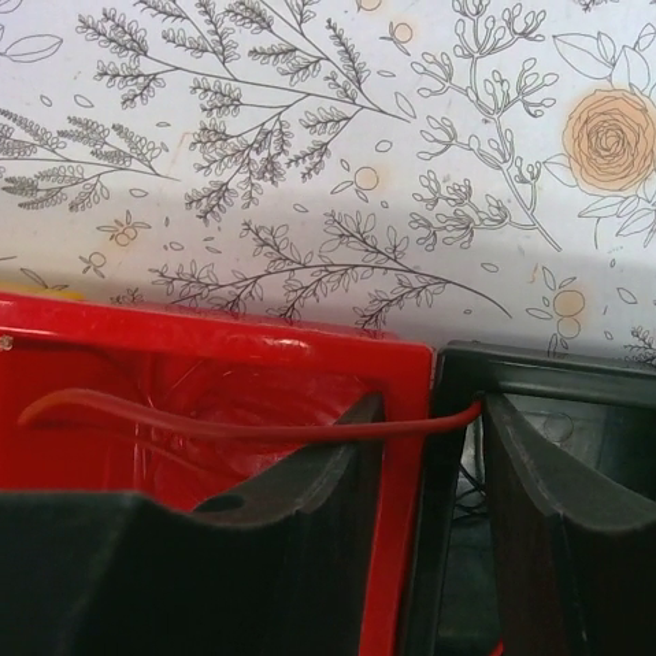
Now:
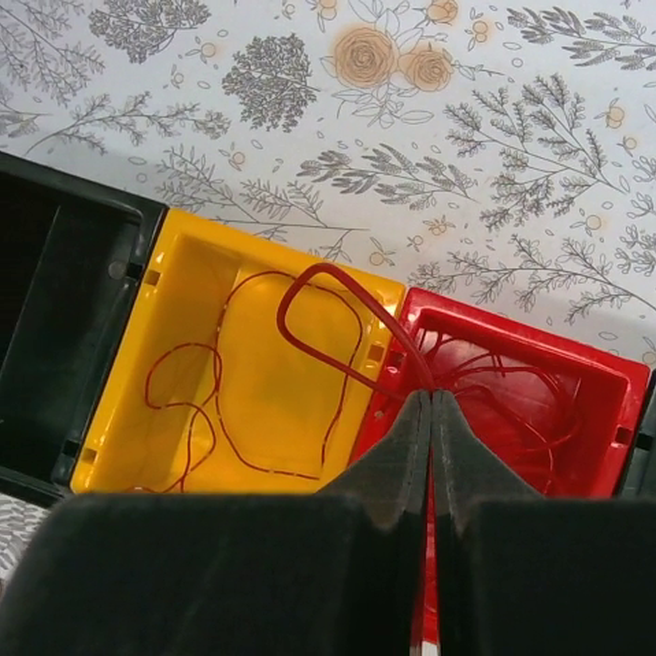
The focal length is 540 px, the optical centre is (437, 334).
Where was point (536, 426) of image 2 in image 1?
hidden
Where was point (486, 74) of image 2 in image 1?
out of view
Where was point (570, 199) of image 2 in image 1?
[322, 147]
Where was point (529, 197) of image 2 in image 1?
[256, 157]
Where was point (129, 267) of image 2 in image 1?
out of view
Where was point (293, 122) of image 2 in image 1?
out of view
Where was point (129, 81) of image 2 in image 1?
out of view
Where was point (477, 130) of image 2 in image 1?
[144, 55]
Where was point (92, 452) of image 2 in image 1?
out of view
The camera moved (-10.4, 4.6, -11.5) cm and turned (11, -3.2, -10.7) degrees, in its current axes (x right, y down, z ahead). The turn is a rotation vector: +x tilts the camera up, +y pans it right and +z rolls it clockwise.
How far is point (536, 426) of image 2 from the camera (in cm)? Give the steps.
Same point in image 1: hidden, so can't triangulate
Depth by eye ≈ 32.3 cm
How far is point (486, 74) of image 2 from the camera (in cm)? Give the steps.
Same point in image 1: out of view, so can't triangulate
Depth by eye ≈ 33.3 cm
